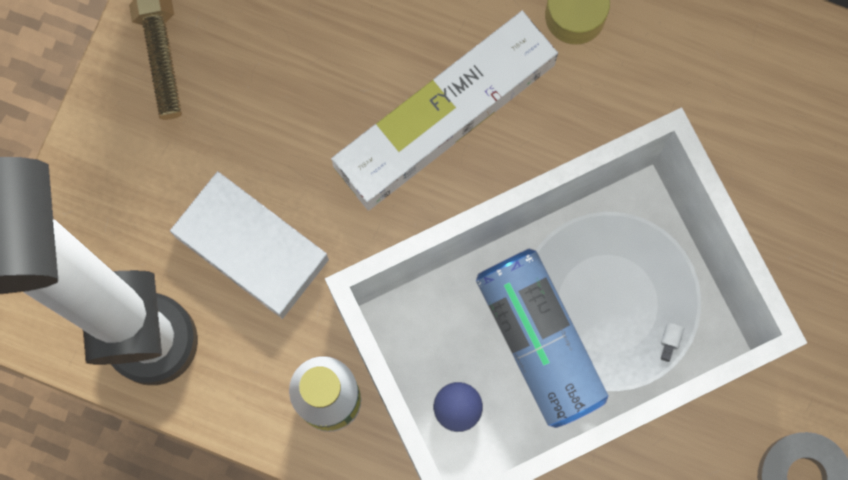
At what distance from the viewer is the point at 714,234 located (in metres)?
1.257

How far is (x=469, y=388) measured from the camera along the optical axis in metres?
1.280

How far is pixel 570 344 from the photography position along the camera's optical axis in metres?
1.243

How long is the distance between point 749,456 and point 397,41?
1.472 feet

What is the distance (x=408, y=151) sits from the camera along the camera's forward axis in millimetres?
1309

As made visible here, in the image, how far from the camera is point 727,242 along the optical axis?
1231mm

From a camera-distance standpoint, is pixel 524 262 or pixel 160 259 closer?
pixel 524 262

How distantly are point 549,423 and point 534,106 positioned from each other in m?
0.274

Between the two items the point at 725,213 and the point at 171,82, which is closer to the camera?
the point at 725,213

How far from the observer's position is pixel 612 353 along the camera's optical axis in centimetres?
131.2

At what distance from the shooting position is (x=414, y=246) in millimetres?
1213

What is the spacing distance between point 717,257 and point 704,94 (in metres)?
0.156

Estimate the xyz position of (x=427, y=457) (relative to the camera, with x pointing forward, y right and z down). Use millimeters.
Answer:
(1186, 3, 159)

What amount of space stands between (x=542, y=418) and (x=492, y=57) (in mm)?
296

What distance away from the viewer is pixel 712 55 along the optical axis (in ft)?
4.474

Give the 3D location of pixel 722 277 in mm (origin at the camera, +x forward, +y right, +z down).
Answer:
(1295, 239, 30)
